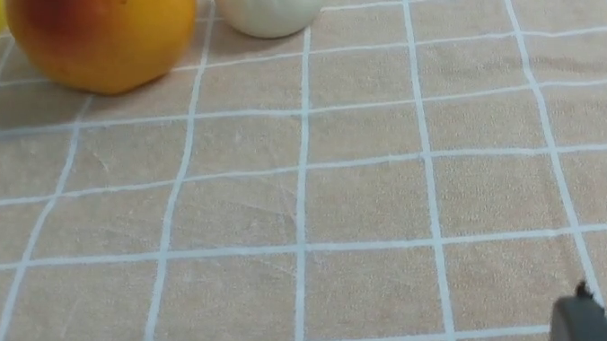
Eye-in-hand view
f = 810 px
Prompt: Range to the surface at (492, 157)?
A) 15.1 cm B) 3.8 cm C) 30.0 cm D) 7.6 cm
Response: C) 30.0 cm

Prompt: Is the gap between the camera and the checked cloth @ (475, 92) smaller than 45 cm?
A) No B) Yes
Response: B) Yes

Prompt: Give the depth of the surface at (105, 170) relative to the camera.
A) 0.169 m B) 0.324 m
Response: B) 0.324 m

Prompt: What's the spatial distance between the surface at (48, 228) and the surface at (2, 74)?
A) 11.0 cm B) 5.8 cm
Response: A) 11.0 cm

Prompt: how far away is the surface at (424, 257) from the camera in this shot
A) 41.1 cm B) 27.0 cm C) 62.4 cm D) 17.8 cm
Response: B) 27.0 cm

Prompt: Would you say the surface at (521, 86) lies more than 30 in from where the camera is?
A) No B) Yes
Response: A) No

